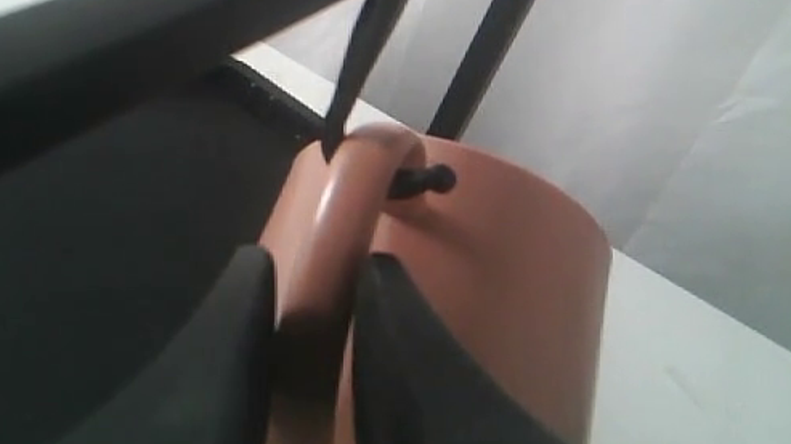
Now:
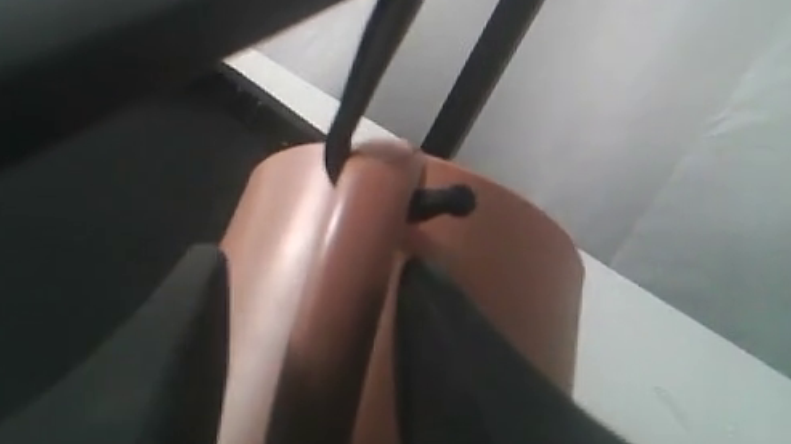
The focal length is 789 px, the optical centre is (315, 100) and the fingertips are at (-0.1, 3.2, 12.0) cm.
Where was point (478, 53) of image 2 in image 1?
[478, 44]
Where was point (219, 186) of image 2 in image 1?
[235, 177]
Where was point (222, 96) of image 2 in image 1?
[236, 92]
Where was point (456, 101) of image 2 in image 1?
[458, 89]
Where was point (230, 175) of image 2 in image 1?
[245, 166]
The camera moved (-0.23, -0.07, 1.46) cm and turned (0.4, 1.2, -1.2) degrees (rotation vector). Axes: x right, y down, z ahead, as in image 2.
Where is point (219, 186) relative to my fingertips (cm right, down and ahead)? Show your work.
In image 1: (235, 177)
Lens distortion: small
Corrected for the turn = (235, 177) rotated by (-0.4, -1.2, 1.2) degrees = (217, 181)
Disparity in y = 181 - 186 = -5 px, too small to triangulate
Depth ≈ 27.5 cm
Right of the camera = (x - centre x) × depth / focal length = (219 - 315) × 27.5 / 789 = -3.3 cm
Down from the camera = (y - centre y) × depth / focal length = (186 - 100) × 27.5 / 789 = 3.0 cm
From the fingertips = (right, down, depth) - fingertips = (-3.3, 3.0, 27.5) - (-0.1, 3.2, 12.0) = (-3.2, -0.2, 15.5) cm
Would the fingertips close on that exact spot? no
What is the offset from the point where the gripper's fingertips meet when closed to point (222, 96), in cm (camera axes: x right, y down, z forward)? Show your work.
In image 1: (236, 92)
Lens distortion: small
Corrected for the turn = (236, 92) rotated by (-0.4, -1.2, 1.2) degrees = (219, 96)
Disparity in x = 219 - 222 = -3 px, too small to triangulate
Depth ≈ 31.4 cm
Right of the camera = (x - centre x) × depth / focal length = (222 - 315) × 31.4 / 789 = -3.7 cm
Down from the camera = (y - centre y) × depth / focal length = (96 - 100) × 31.4 / 789 = -0.2 cm
From the fingertips = (right, down, depth) - fingertips = (-3.7, -0.2, 31.4) - (-0.1, 3.2, 12.0) = (-3.6, -3.4, 19.4) cm
Would the fingertips close on that exact spot? no
